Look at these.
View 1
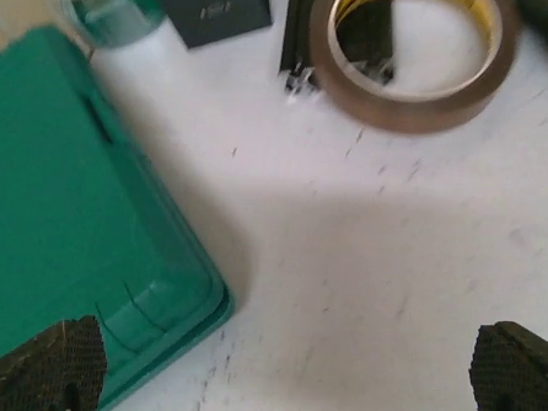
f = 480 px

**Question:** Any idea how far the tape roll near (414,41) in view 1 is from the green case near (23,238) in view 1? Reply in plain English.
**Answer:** About 21.5 cm, straight-line.

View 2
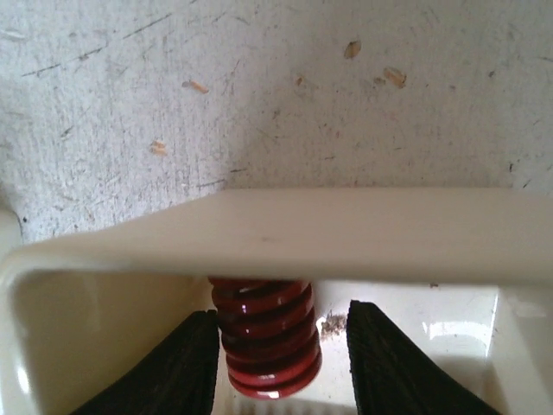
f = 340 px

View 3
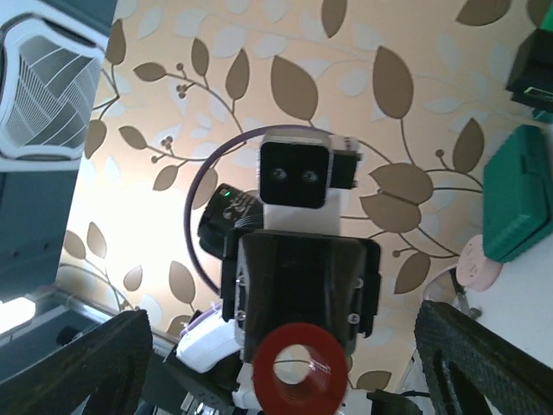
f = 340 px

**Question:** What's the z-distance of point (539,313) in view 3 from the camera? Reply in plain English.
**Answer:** 43.6 cm, roughly.

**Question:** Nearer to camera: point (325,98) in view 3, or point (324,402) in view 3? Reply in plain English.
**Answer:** Pretty sure it's point (324,402) in view 3.

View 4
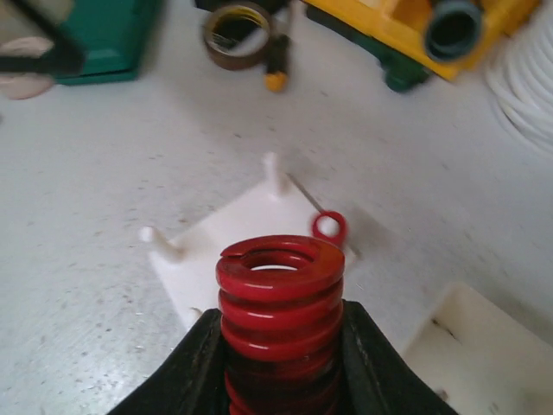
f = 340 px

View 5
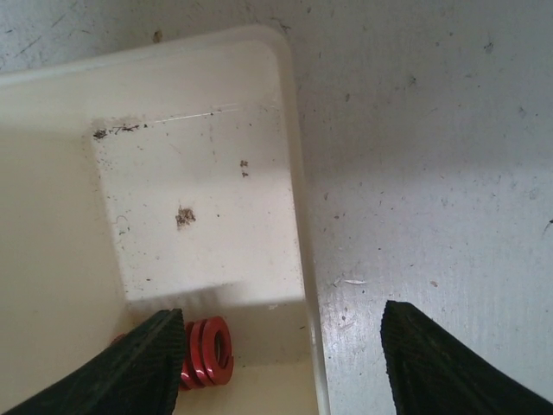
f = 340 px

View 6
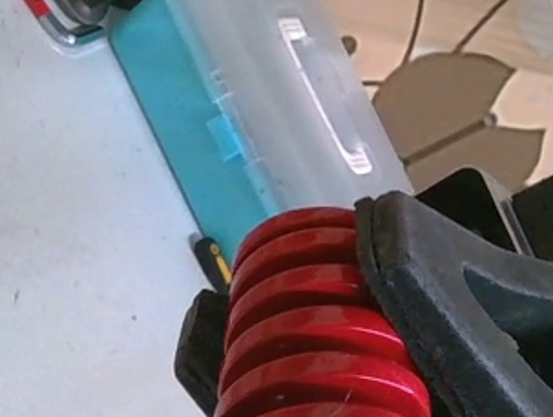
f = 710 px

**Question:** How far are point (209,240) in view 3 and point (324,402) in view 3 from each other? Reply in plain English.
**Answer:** About 22.8 cm, straight-line.

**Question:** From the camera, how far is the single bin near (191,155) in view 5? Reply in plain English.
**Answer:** 15.2 cm, roughly.

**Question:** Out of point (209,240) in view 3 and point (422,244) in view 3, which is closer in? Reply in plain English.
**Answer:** Point (209,240) in view 3, it seems.

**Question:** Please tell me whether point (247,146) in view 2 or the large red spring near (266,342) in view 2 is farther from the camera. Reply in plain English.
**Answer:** I think point (247,146) in view 2.

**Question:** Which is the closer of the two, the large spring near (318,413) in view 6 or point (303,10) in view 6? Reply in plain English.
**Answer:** That's the large spring near (318,413) in view 6.

